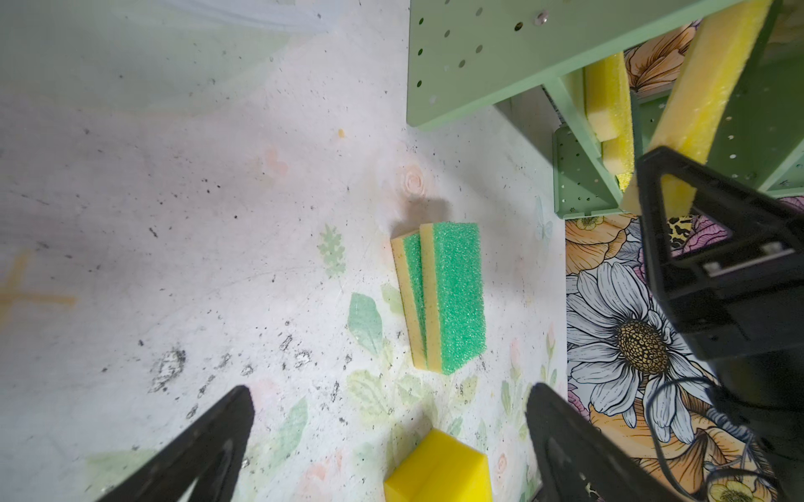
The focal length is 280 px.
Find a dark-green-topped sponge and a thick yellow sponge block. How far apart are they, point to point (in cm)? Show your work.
Dark-green-topped sponge: pixel (450, 241), depth ≈ 24.0 cm
Thick yellow sponge block: pixel (442, 473), depth ≈ 22.6 cm
Difference in the image plane ≈ 17.4 cm
Depth difference = 24.0 - 22.6 = 1.4 cm
Straight-line distance = sqrt(difference in the image plane^2 + depth difference^2) = sqrt(17.4^2 + 1.4^2) = 17.5 cm
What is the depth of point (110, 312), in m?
0.12
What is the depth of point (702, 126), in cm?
15.3
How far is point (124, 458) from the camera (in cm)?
12.2
